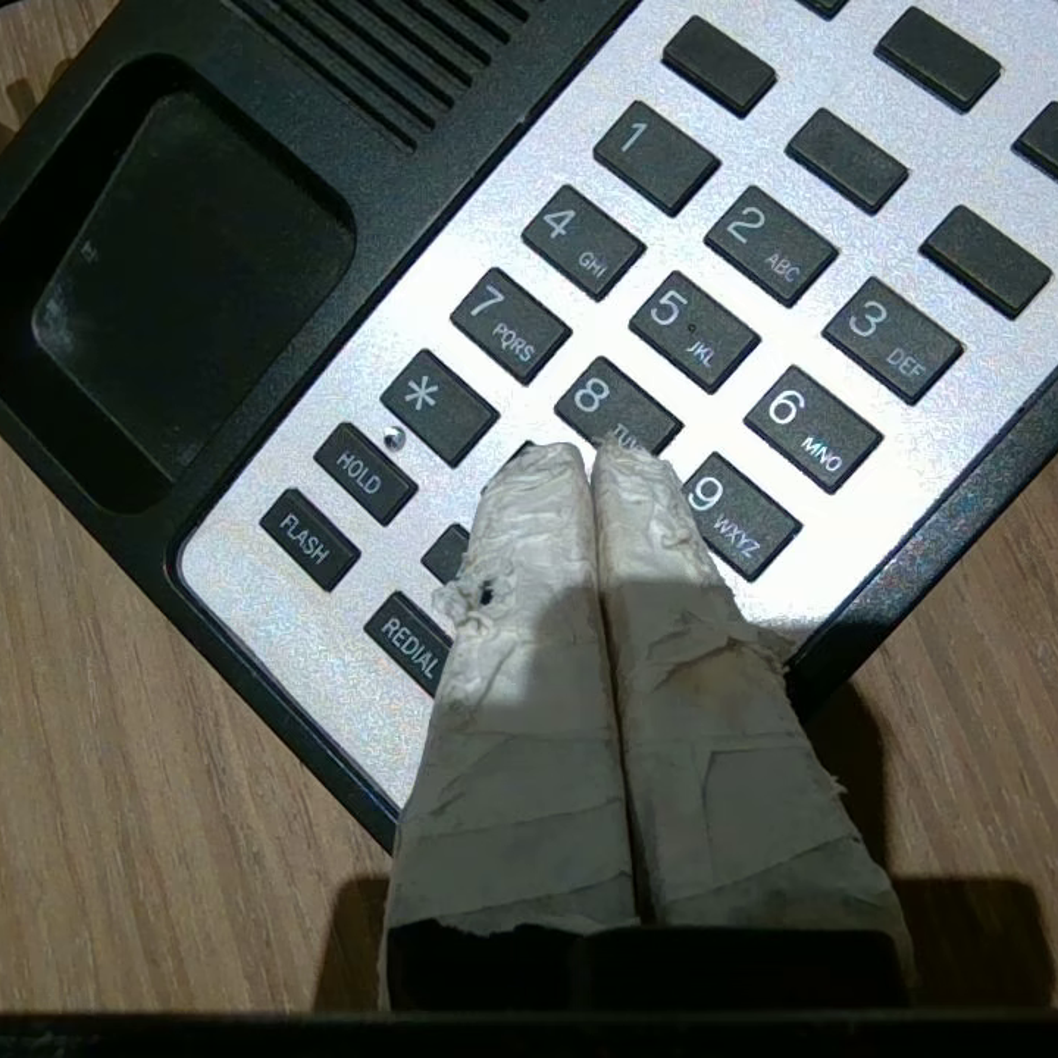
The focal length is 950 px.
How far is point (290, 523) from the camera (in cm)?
14.0
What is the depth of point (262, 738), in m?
0.165
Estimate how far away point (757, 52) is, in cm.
13.1
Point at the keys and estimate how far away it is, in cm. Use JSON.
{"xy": [692, 331], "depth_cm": 12.8}
